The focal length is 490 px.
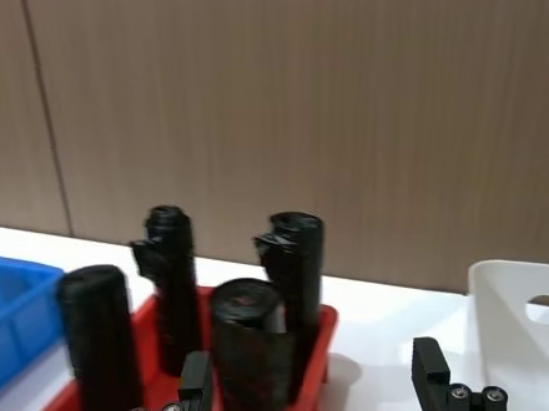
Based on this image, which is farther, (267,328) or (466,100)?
(466,100)

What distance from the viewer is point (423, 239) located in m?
0.58

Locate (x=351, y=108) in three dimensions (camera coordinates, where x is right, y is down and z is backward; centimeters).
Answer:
(8.6, -10.9, -54.9)

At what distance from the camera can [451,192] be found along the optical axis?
1.795 ft

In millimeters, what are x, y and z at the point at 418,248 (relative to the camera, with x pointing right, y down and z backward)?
(174, 52, -586)

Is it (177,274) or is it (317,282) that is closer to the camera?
(317,282)

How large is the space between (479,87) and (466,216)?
0.478 ft

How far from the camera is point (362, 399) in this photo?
43.8 cm

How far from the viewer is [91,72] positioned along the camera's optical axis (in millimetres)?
642

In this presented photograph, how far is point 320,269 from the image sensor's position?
1.305 ft

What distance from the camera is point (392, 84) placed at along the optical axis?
52.4 centimetres

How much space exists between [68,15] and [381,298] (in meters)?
0.52

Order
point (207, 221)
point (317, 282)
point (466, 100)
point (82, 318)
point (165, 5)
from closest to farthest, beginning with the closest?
point (82, 318), point (317, 282), point (466, 100), point (165, 5), point (207, 221)

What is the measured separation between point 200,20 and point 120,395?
413mm

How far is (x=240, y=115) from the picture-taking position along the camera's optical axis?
596 mm

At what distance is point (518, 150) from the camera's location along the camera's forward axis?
506 millimetres

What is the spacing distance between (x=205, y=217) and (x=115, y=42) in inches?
9.68

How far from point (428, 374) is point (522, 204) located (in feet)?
1.47

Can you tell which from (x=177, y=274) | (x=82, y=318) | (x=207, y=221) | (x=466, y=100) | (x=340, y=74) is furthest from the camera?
(x=207, y=221)

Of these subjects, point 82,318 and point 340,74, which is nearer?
point 82,318

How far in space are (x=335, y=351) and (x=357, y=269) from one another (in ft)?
0.49

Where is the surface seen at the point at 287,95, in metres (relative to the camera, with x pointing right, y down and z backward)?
(0.015, -0.127, -0.568)

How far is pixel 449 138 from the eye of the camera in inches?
20.67
